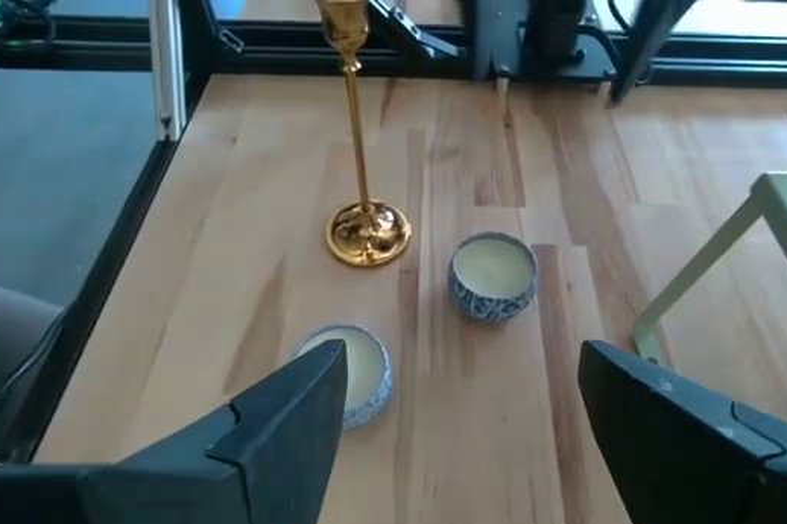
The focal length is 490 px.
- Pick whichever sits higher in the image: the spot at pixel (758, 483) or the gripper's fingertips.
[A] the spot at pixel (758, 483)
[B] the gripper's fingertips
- B
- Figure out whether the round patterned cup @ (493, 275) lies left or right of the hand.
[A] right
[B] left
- A
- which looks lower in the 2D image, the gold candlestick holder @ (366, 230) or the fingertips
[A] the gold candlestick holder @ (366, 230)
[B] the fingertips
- B
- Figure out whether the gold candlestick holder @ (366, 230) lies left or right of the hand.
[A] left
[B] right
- A
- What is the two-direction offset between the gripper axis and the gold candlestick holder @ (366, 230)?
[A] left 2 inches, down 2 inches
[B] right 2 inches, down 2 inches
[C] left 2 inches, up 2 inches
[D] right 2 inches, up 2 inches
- A
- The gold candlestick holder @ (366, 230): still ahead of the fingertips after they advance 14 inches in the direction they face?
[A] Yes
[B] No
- B
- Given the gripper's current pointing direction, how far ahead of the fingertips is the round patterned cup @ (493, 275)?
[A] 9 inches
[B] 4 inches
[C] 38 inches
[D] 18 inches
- A
